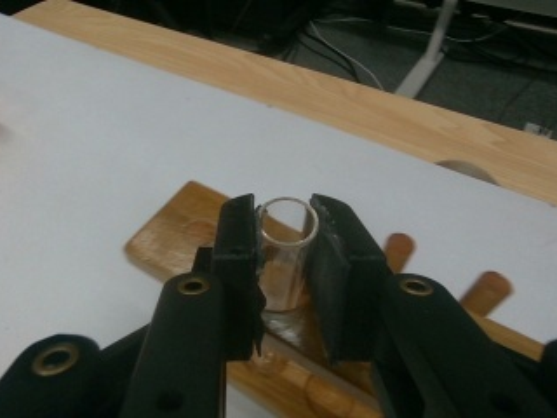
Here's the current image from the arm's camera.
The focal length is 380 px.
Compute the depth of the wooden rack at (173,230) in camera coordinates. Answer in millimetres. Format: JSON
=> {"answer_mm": 118}
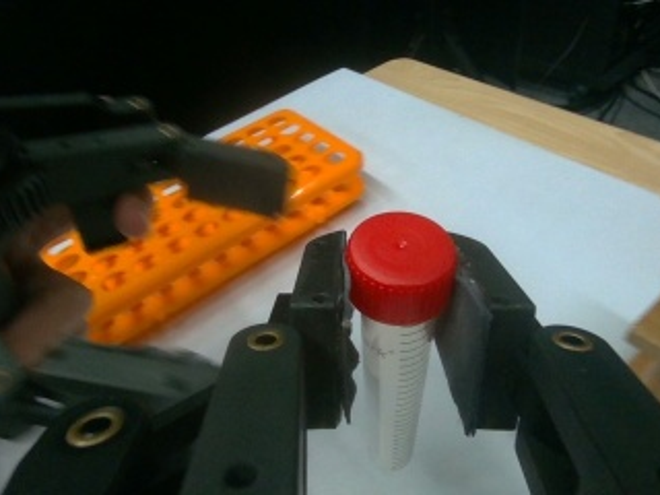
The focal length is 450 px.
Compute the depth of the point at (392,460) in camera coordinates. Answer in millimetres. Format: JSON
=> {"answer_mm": 142}
